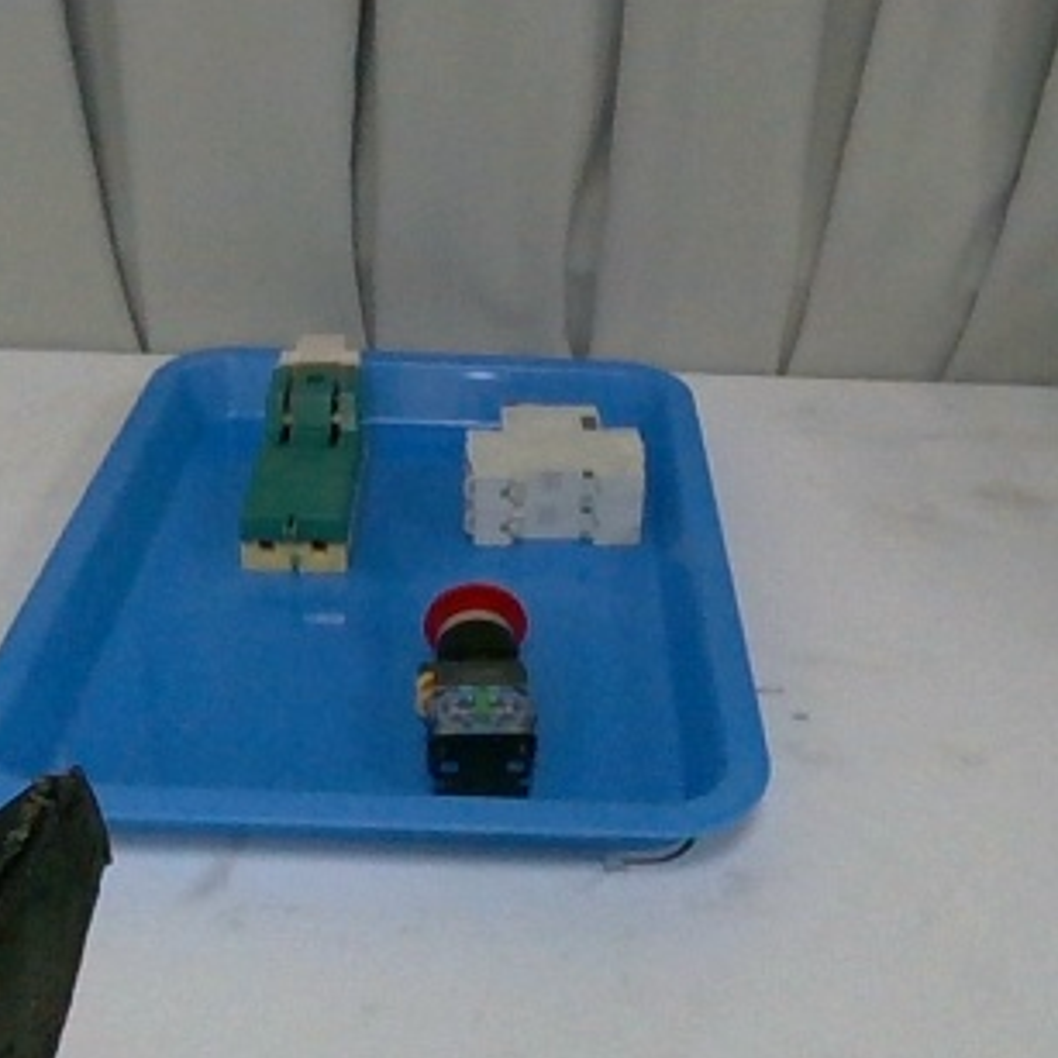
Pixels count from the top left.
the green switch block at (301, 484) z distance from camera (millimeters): 576
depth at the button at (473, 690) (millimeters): 462
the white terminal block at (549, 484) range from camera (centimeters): 58.2
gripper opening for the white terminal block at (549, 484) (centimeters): 7.4
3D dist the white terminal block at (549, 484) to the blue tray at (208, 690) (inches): 6.6
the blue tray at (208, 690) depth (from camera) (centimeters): 50.6
